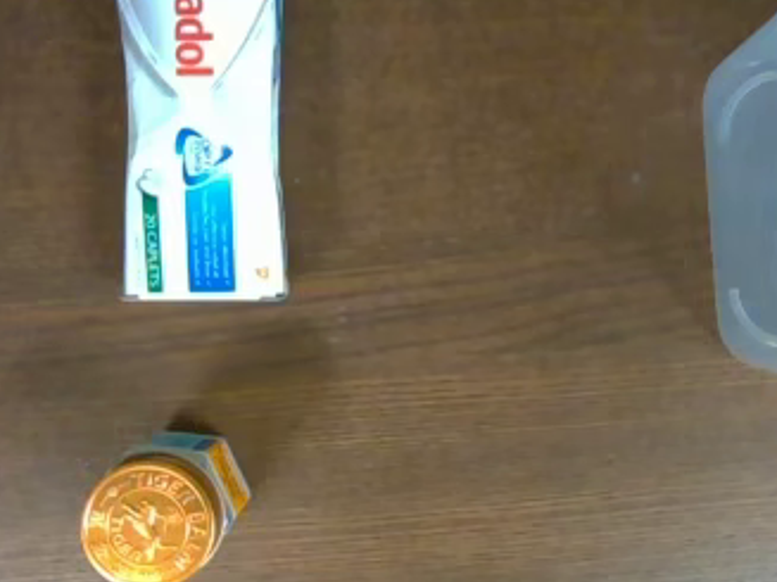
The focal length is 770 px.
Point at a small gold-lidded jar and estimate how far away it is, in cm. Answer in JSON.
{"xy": [167, 500], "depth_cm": 22.1}
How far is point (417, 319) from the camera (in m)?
0.28
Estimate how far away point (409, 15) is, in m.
0.27
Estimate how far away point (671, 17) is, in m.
0.28
